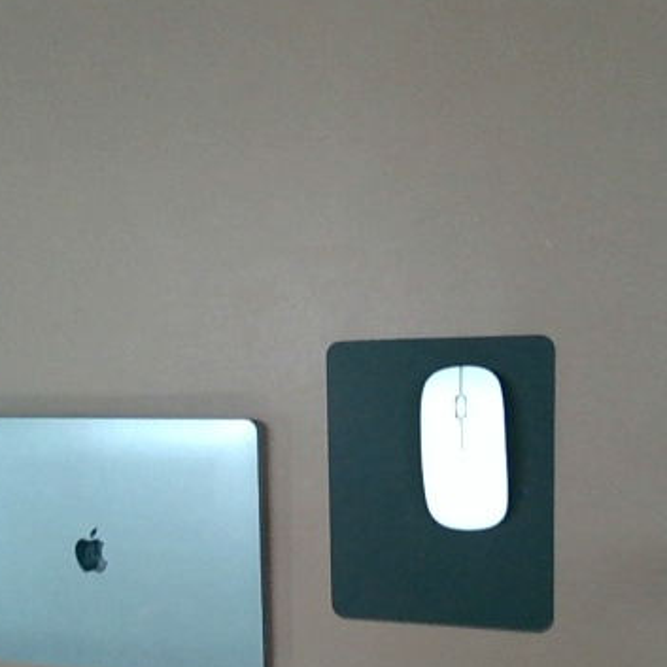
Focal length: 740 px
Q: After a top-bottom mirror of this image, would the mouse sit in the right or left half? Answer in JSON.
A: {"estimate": "right"}
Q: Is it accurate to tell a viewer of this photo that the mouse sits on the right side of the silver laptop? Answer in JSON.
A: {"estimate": "yes"}
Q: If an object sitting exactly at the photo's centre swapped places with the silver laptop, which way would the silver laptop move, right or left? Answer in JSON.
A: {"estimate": "right"}
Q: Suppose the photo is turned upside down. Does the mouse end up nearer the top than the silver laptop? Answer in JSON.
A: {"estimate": "no"}
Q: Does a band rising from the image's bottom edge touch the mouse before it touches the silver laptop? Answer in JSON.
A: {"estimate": "no"}
